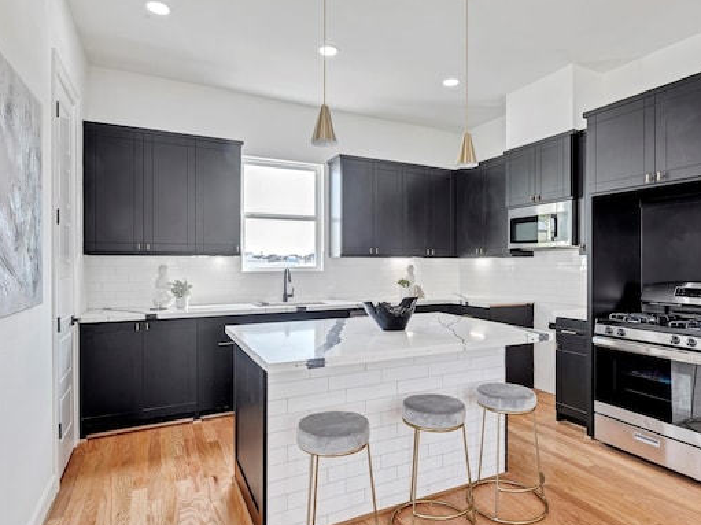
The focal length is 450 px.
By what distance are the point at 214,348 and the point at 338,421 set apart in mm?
2283

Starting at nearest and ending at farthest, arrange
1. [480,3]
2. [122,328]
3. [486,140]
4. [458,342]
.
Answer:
[458,342], [480,3], [122,328], [486,140]

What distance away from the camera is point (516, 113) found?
15.2 ft

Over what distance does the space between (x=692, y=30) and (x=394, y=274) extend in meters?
3.65

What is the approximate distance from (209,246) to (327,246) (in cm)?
141

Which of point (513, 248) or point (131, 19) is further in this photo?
point (513, 248)

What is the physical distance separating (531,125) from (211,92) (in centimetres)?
328

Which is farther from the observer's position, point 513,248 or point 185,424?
point 513,248

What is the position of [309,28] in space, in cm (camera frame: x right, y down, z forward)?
(-31, -181, 348)

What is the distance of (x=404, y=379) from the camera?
2.53 meters

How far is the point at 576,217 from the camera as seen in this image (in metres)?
3.91

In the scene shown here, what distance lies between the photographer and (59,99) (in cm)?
299

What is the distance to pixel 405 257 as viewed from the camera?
5.37 meters

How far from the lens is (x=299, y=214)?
5161mm

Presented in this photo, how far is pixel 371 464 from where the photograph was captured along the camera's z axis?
2.19 meters

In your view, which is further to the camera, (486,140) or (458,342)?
(486,140)

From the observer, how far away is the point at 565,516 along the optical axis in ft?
7.72

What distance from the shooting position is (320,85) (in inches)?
180

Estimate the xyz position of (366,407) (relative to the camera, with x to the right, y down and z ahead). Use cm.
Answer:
(9, 79, 241)

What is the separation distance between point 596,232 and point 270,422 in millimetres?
2795

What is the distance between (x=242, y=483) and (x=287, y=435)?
700 mm

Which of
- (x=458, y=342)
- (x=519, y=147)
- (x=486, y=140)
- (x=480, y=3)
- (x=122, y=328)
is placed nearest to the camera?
(x=458, y=342)

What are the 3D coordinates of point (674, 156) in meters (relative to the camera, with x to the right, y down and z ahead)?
(2.12, -0.69, 2.83)
